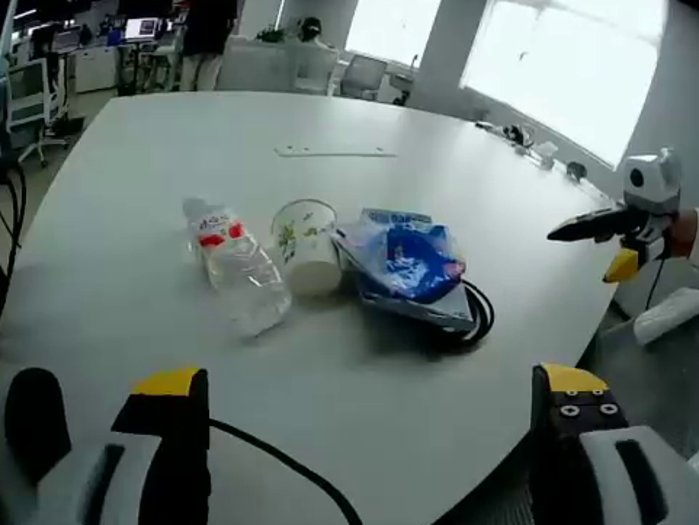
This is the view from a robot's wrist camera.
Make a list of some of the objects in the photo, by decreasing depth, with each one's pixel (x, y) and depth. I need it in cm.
1. office chair: [362, 77], 297.3 cm
2. blue plastic packet: [404, 256], 30.2 cm
3. paper cup: [301, 230], 28.9 cm
4. black coiled cable: [445, 339], 28.8 cm
5. clear plastic bottle: [250, 287], 24.3 cm

